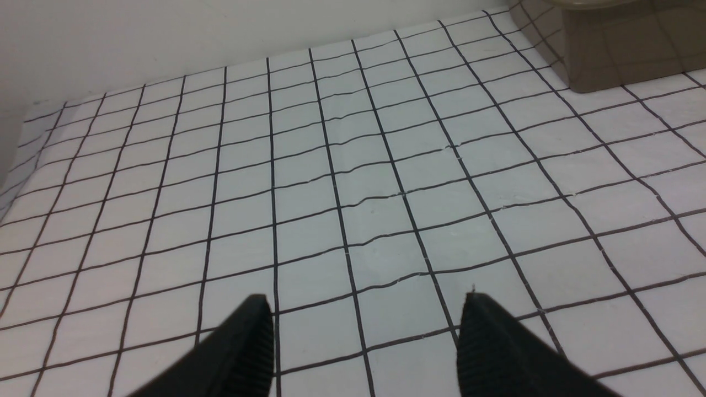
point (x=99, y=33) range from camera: 528 mm
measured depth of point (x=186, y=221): 371 mm
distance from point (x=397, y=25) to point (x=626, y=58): 252 mm
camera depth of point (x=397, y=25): 551 mm
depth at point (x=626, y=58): 374 mm
